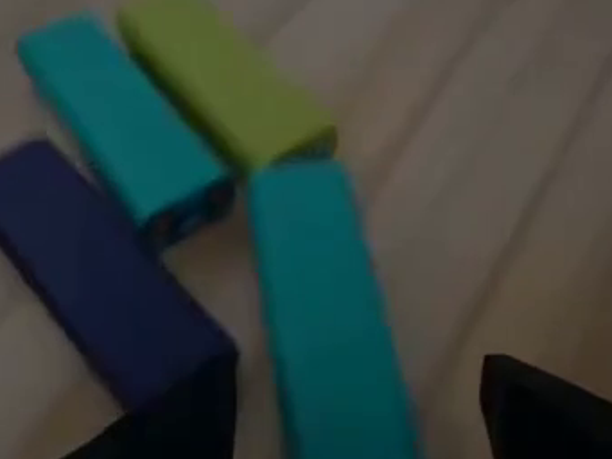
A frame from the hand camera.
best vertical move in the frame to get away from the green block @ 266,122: down
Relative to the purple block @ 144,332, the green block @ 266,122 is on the right in the image.
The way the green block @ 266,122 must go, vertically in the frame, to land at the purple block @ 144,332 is down.
